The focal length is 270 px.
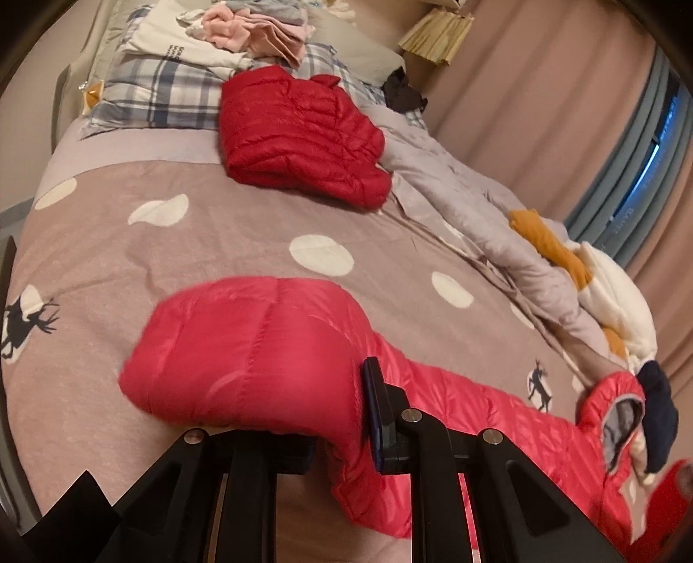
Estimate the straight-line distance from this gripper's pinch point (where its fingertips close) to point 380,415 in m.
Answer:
0.06

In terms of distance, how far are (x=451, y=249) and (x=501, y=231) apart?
0.20m

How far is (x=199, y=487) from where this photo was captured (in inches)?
1.97

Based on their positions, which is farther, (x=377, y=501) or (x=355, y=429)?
(x=377, y=501)

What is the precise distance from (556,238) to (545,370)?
17.21 inches

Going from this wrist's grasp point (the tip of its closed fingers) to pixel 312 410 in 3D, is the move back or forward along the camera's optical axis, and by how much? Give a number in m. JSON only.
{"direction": "back", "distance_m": 0.056}

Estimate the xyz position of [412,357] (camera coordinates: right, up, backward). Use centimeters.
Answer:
(5.6, -5.0, -21.8)

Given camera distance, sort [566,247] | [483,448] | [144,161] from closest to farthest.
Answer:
[483,448] → [144,161] → [566,247]

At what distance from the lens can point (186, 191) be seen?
24.1cm

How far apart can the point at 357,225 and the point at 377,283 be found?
0.347 ft

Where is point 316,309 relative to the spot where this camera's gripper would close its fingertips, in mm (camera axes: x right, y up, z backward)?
(-12, 30, 18)

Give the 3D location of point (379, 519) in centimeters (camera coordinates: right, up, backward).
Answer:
(1.7, -11.6, -10.3)

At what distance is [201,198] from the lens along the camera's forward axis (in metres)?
0.24

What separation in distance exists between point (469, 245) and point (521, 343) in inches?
8.98

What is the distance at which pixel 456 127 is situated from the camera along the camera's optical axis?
1.07 m

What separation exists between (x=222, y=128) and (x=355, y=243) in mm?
264

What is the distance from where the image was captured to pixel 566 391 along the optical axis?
0.30m

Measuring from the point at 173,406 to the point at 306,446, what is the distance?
0.148ft

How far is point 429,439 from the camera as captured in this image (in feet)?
0.22

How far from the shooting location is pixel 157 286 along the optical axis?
0.16m

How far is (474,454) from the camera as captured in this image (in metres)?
0.06

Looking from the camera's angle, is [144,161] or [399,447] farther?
[144,161]

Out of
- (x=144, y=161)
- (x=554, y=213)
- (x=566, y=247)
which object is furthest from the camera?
(x=554, y=213)

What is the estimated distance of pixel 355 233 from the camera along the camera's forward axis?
1.055ft

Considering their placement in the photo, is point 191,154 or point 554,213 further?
point 554,213

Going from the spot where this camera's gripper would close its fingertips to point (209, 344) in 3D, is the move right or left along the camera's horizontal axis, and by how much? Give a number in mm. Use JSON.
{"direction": "left", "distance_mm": 44}

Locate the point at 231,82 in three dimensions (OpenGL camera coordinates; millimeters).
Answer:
(-206, 387, -333)
